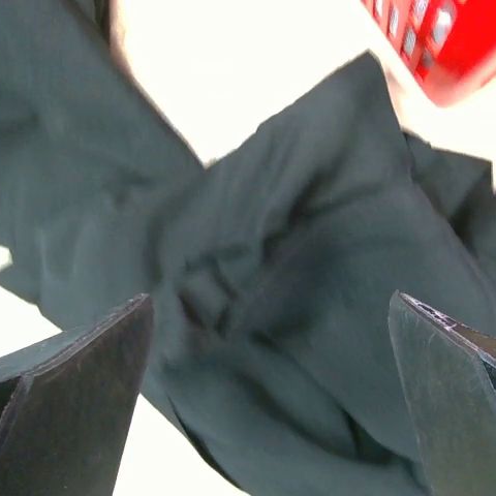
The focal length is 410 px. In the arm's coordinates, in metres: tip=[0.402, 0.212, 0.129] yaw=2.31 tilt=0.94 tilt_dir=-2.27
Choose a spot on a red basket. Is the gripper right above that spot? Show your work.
Red basket: pixel (455, 43)
Going straight down, the gripper lands at: (296, 293)
Error right in the image: about 0.074 m
Error up in the image: about 0.107 m
Image right, in the arm's axes = (cos(yaw), sin(yaw)) = (cos(2.31), sin(2.31)) = (-0.674, 0.739)
Image up, in the arm's axes = (-sin(yaw), cos(yaw)) = (-0.739, -0.674)
Move = error right * image right + error up * image up = 0.074 * (-0.674, 0.739) + 0.107 * (-0.739, -0.674) = (-0.129, -0.017) m
Target = tip + move = (0.402, 0.212) + (-0.129, -0.017) = (0.273, 0.195) m
Length of the move = sqrt((-0.129)^2 + (-0.017)^2) = 0.130 m
Lined up (within 0.02 m)? 0.130 >= 0.02, so no
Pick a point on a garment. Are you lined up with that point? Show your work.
Garment: pixel (271, 255)
Going straight down, the gripper lands at: (296, 293)
Error right in the image: about -0.015 m
Error up in the image: about 0.022 m
Image right, in the arm's axes = (cos(yaw), sin(yaw)) = (cos(2.31), sin(2.31)) = (-0.674, 0.739)
Image up, in the arm's axes = (-sin(yaw), cos(yaw)) = (-0.739, -0.674)
Move = error right * image right + error up * image up = -0.015 * (-0.674, 0.739) + 0.022 * (-0.739, -0.674) = (-0.006, -0.026) m
Target = tip + move = (0.402, 0.212) + (-0.006, -0.026) = (0.396, 0.186) m
Length of the move = sqrt((-0.006)^2 + (-0.026)^2) = 0.027 m
Lined up (within 0.02 m)? 0.027 >= 0.02, so no
